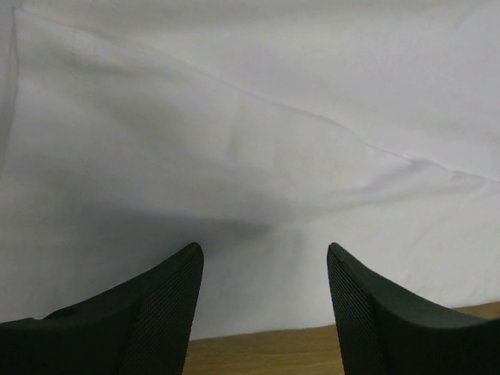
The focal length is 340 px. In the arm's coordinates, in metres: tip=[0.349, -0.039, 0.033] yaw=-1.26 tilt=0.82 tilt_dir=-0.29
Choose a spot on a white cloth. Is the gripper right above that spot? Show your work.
White cloth: at (141, 153)
Going straight down, the gripper lands at: (246, 241)
Gap right in the image ~ -0.044 m
Gap up in the image ~ 0.043 m
Image right, in the arm's axes = (cos(yaw), sin(yaw)) = (cos(-1.26), sin(-1.26)) = (0.306, -0.952)
Image up, in the arm's axes = (-sin(yaw), cos(yaw)) = (0.952, 0.306)
Move = gap right * image right + gap up * image up = -0.044 * (0.306, -0.952) + 0.043 * (0.952, 0.306) = (0.027, 0.055) m
New position = tip + move = (0.349, -0.039) + (0.027, 0.055) = (0.376, 0.016) m
Distance to move = sqrt(0.027**2 + 0.055**2) = 0.061 m
Lined up (within 0.02 m)? 0.061 >= 0.02, so no
